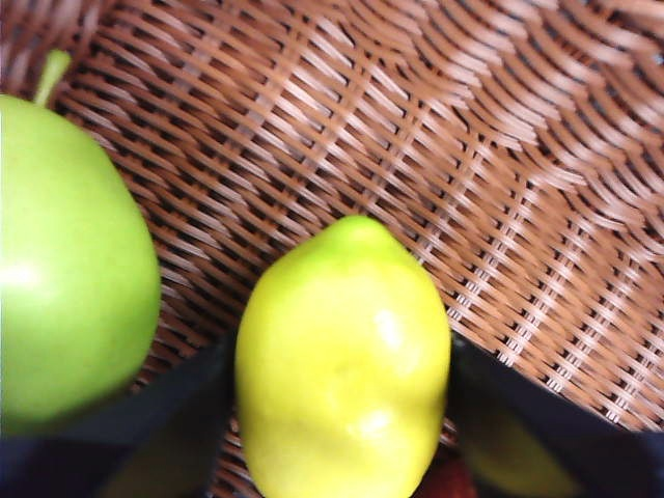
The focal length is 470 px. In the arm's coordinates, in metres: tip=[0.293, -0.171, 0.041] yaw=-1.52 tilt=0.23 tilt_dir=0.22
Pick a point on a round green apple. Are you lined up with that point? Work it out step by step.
Round green apple: at (68, 258)
Where the gripper would land: (339, 345)
Offset right in the image ≈ -0.053 m
Offset up in the image ≈ 0.030 m
Image right, in the arm's axes = (cos(yaw), sin(yaw)) = (cos(-1.52), sin(-1.52)) = (0.051, -0.999)
Image up, in the arm's axes = (-sin(yaw), cos(yaw)) = (0.999, 0.051)
Move = offset right × image right + offset up × image up = -0.053 × (0.051, -0.999) + 0.030 × (0.999, 0.051) = (0.027, 0.054) m
Target = tip + move = (0.293, -0.171) + (0.027, 0.054) = (0.320, -0.117) m
Length of the move = √(0.027² + 0.054²) = 0.060 m
Lined up (within 0.02 m)? 0.060 ≥ 0.02, so no
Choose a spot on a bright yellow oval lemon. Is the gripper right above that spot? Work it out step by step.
Bright yellow oval lemon: at (341, 359)
Where the gripper would land: (339, 345)
Offset right in the image ≈ 0.002 m
Offset up in the image ≈ 0.008 m, ignoring height (the point only appears below the landing spot because of the viewpoint)
Image right, in the arm's axes = (cos(yaw), sin(yaw)) = (cos(-1.52), sin(-1.52)) = (0.051, -0.999)
Image up, in the arm's axes = (-sin(yaw), cos(yaw)) = (0.999, 0.051)
Move = offset right × image right + offset up × image up = 0.002 × (0.051, -0.999) + 0.008 × (0.999, 0.051) = (0.008, -0.002) m
Target = tip + move = (0.293, -0.171) + (0.008, -0.002) = (0.301, -0.173) m
Length of the move = √(0.008² + (-0.002)²) = 0.008 m
Lined up (within 0.02 m)? 0.008 < 0.02, so yes
